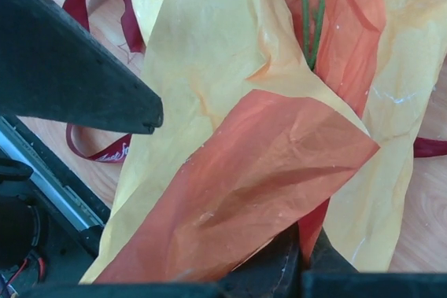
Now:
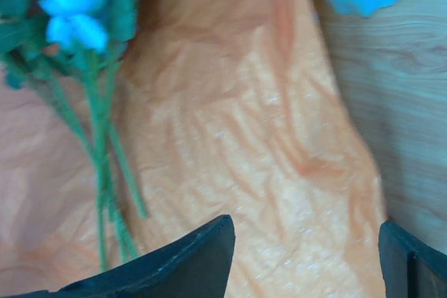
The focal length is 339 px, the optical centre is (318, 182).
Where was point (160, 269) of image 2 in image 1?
on the gripper
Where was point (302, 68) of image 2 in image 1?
out of view
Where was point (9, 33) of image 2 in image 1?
out of view
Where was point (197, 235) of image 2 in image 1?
on the gripper
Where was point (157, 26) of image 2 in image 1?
out of view
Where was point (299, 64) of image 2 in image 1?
out of view
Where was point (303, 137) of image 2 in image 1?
out of view
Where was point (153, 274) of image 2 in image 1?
on the gripper
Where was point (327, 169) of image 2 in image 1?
out of view
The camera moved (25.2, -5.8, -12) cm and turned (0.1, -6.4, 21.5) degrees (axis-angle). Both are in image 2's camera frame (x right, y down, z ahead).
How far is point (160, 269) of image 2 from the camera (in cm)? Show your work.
In image 1: it moves with the camera, so can't triangulate
Depth ~ 8.7 cm
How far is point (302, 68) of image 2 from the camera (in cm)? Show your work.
In image 1: out of view, so can't triangulate
Depth ~ 25.3 cm
